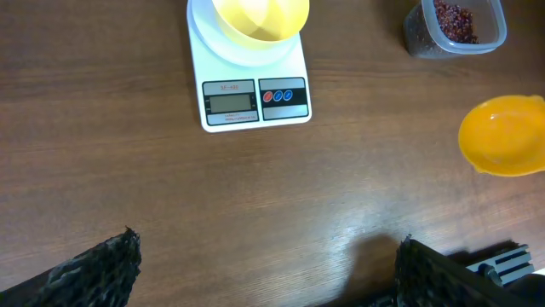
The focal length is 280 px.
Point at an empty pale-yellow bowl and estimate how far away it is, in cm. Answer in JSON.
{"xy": [259, 17], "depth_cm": 35.7}
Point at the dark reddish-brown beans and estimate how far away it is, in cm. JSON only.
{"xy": [456, 20], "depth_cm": 48.9}
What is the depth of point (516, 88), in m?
0.564
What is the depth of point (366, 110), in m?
0.441
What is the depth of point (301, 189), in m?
0.389
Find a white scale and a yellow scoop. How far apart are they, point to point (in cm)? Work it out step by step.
White scale: pixel (247, 72), depth ≈ 36.2 cm
Yellow scoop: pixel (504, 135), depth ≈ 22.8 cm
Offset in the image plane ≈ 24.4 cm
Depth offset = 36.2 − 22.8 = 13.4 cm
Total distance = √(offset in the image plane² + depth offset²) = √(24.4² + 13.4²) = 27.8 cm
